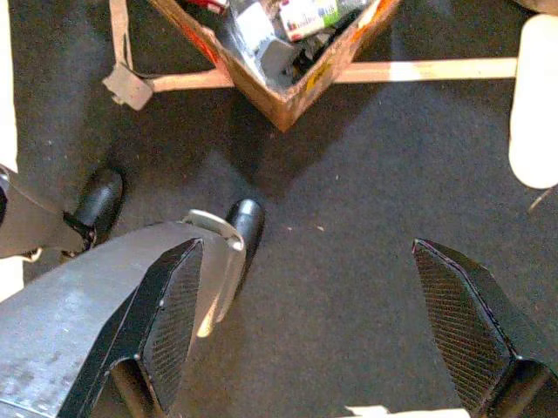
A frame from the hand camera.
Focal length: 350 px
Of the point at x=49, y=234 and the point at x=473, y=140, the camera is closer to the point at x=49, y=234.
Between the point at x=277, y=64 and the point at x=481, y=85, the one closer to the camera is the point at x=277, y=64.
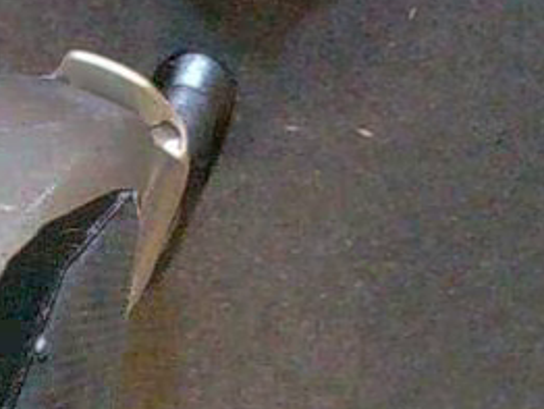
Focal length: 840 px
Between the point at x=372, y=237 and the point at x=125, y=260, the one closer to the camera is the point at x=125, y=260.
